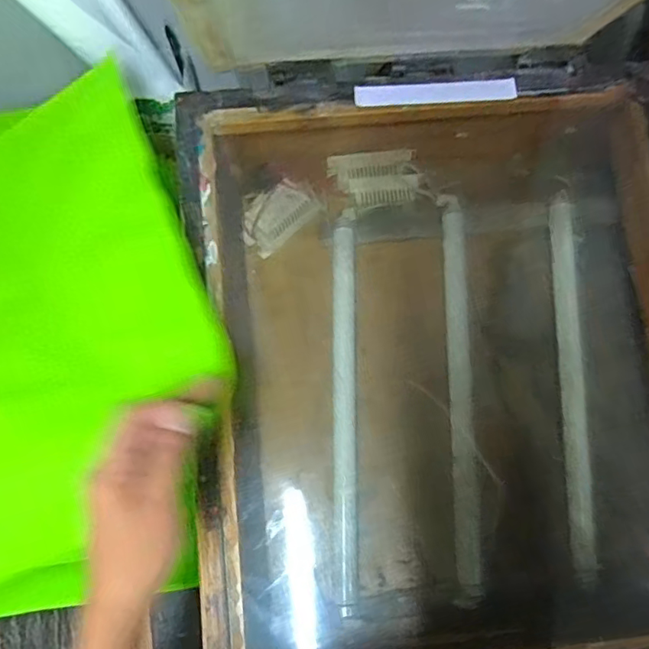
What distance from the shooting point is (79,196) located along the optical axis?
0.552 meters

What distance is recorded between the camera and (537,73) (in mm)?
586

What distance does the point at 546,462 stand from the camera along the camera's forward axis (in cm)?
57.9

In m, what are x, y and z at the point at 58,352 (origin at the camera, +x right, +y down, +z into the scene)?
(-0.252, 0.034, 0.519)

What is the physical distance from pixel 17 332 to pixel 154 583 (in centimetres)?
32.1

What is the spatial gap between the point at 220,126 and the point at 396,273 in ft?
0.857

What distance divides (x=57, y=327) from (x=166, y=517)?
280mm

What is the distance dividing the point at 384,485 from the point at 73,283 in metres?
0.375

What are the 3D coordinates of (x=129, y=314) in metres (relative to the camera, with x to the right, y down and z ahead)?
(-0.185, -0.002, 0.525)

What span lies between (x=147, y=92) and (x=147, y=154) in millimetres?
198

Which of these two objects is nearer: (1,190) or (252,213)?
(1,190)

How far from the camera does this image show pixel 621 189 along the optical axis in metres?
0.595

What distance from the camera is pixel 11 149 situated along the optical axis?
0.583m

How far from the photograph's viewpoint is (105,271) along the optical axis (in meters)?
0.534

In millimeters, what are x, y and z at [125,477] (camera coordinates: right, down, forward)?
(-121, 97, 315)

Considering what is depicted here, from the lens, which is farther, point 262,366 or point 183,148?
point 262,366

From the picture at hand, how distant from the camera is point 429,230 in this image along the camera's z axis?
26.37 inches

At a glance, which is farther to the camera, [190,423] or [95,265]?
[95,265]

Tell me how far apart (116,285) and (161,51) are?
299mm

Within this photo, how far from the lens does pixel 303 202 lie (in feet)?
2.137

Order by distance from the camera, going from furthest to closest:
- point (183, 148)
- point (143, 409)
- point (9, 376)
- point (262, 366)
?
point (262, 366) > point (183, 148) > point (9, 376) > point (143, 409)

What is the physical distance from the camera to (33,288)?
532mm

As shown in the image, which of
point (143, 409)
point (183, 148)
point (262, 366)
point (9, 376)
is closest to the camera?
point (143, 409)
